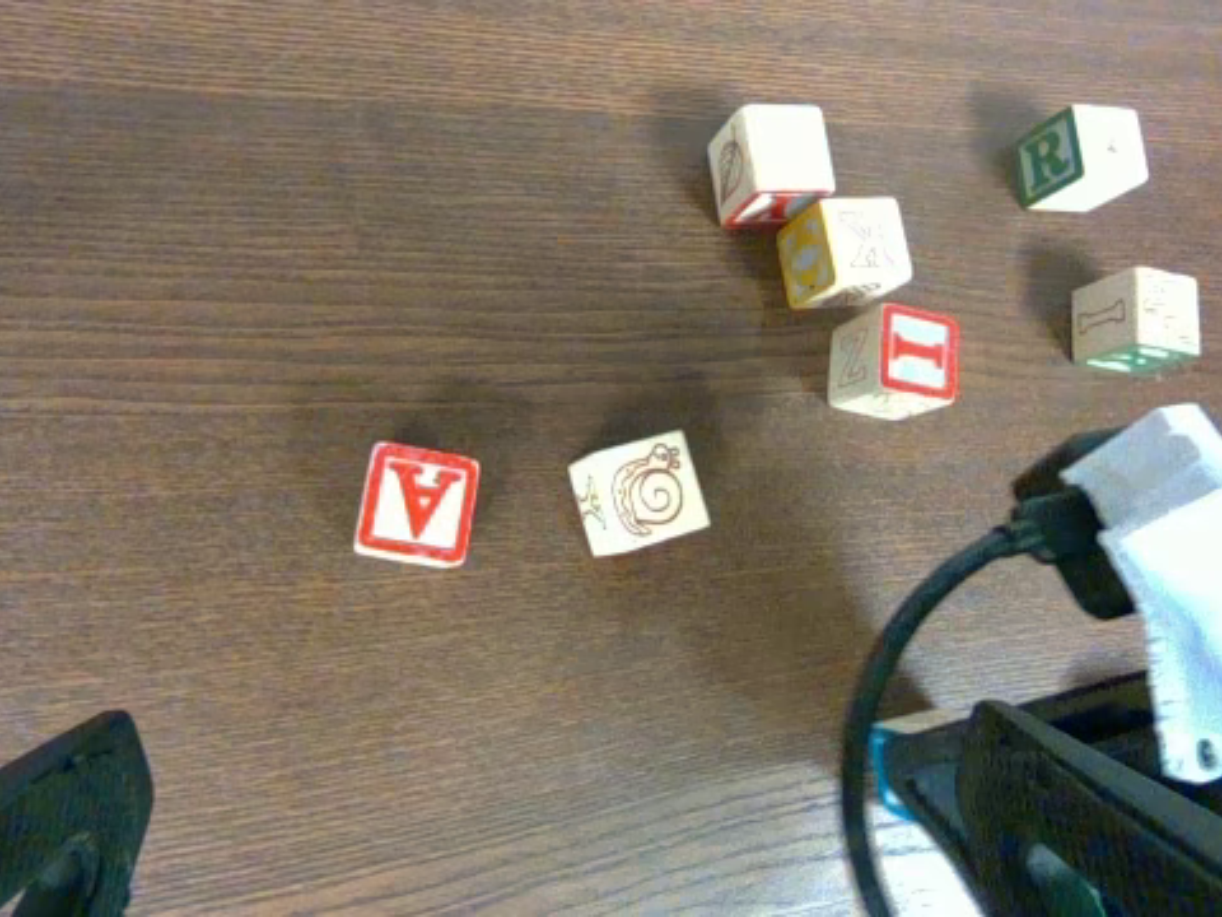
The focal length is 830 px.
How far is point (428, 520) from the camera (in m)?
0.23
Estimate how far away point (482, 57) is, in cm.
28.8
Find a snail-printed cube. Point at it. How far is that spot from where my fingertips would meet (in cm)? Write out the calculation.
Where the fingertips would meet: pixel (550, 753), depth ≈ 9.5 cm
Snail-printed cube: pixel (635, 482), depth ≈ 24.4 cm
Ahead = object depth - fingertip depth = 24.4 - 9.5 = 14.9 cm
Right of the fingertips ≈ 2.3 cm
Down from the fingertips ≈ -2.7 cm
Total distance = √(ahead² + right² + down²) = √(14.9² + 2.3² + (-2.7)²) = 15.3 cm
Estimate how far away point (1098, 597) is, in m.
0.19
